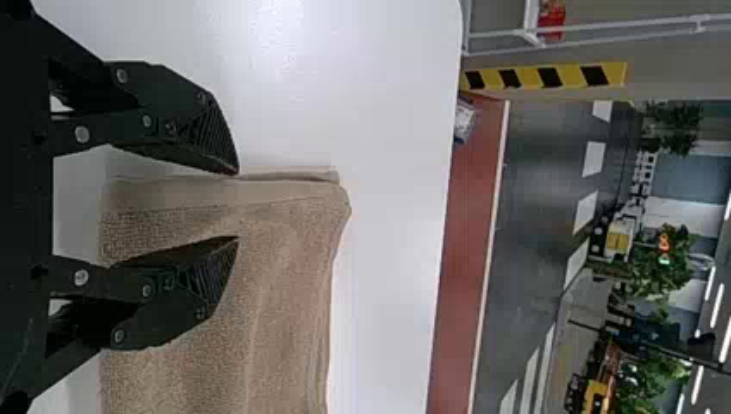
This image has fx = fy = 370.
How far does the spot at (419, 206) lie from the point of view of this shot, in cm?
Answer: The camera is 40.9 centimetres from the spot at (419, 206).
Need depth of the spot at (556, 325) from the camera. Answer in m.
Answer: Approximately 5.985 metres.
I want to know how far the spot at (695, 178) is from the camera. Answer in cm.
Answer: 1156.5 centimetres or so.
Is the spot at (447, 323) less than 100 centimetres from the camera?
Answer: No.
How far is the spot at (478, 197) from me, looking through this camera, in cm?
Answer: I'd estimate 267.5 centimetres.
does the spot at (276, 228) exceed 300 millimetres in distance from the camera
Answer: No.
